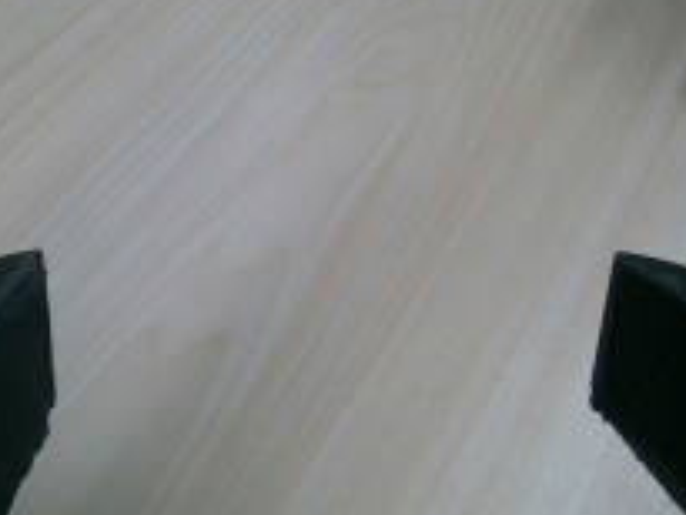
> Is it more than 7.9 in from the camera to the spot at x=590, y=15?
Yes
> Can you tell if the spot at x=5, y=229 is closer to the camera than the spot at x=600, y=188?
Yes
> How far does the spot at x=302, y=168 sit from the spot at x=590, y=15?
~6.3 in
